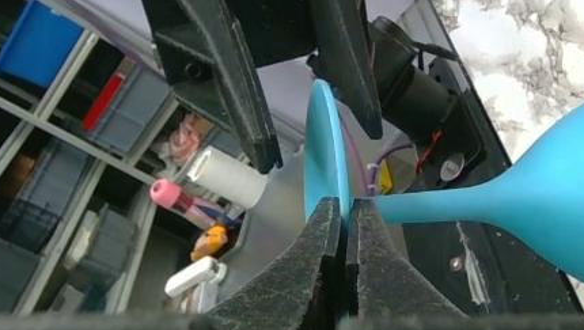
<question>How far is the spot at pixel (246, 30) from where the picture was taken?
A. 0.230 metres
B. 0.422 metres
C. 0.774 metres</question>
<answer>A.</answer>
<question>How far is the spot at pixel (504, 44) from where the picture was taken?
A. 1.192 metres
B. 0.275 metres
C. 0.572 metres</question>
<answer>C.</answer>
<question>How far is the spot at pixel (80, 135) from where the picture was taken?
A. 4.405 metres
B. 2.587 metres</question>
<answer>B.</answer>
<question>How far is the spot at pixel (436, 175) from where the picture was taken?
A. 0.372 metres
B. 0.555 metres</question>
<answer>B.</answer>
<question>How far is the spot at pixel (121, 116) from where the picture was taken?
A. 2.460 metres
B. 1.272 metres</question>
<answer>A.</answer>
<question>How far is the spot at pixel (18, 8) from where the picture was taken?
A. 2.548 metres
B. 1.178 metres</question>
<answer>A.</answer>
